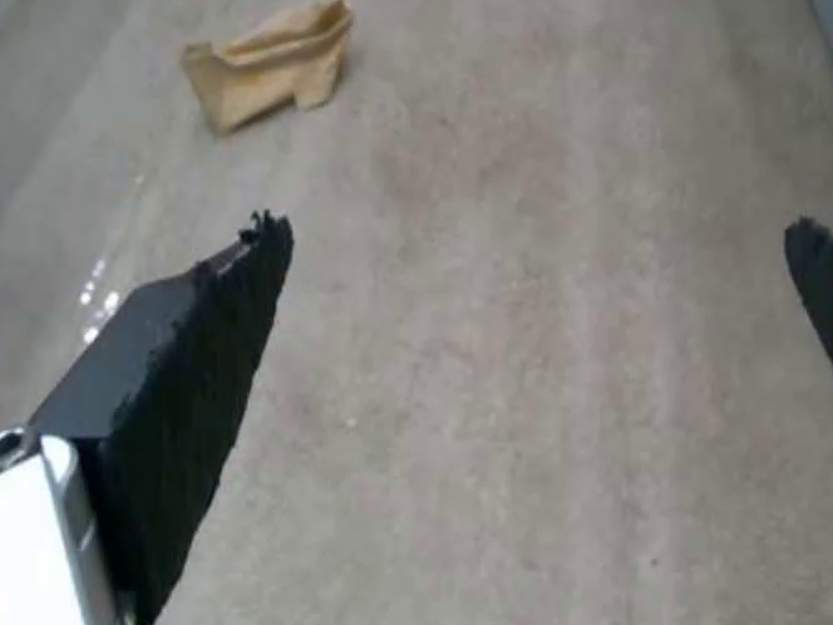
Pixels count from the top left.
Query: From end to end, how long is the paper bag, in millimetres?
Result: 168mm
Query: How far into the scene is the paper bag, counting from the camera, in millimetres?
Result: 679mm
